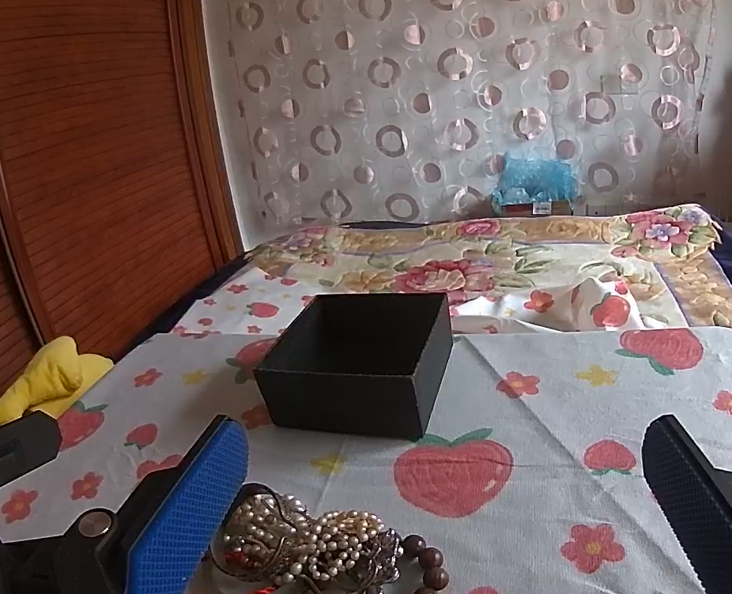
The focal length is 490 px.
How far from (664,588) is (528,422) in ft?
0.538

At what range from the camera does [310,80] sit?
2.131 meters

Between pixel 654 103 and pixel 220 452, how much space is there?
2.230 m

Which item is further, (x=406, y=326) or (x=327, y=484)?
(x=406, y=326)

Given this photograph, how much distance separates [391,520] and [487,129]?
2.033m

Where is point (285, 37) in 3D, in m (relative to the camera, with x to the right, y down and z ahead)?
(-0.423, -1.221, 2.070)

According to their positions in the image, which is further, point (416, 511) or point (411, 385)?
point (411, 385)

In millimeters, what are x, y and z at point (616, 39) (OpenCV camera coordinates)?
(1028, -1114, 1664)

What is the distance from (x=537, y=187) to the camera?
200.0 centimetres

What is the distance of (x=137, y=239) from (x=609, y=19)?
6.457 ft

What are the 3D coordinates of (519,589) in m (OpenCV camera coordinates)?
(0.075, 0.157, 0.215)

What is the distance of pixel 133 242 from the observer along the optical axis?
116.6 centimetres

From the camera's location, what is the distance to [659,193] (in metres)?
1.881

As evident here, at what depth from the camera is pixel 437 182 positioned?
86.35 inches

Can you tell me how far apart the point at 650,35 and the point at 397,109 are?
1.194m

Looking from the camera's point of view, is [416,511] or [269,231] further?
[269,231]

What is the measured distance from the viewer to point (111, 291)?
3.567ft

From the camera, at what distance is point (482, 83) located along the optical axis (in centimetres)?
194.6

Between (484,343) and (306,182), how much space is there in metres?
2.058

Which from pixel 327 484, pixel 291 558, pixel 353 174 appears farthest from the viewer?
pixel 353 174

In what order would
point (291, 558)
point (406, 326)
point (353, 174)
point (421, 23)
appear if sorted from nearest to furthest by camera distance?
point (291, 558) < point (406, 326) < point (421, 23) < point (353, 174)

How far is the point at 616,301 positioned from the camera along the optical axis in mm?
772

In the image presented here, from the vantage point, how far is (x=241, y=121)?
2.308 meters
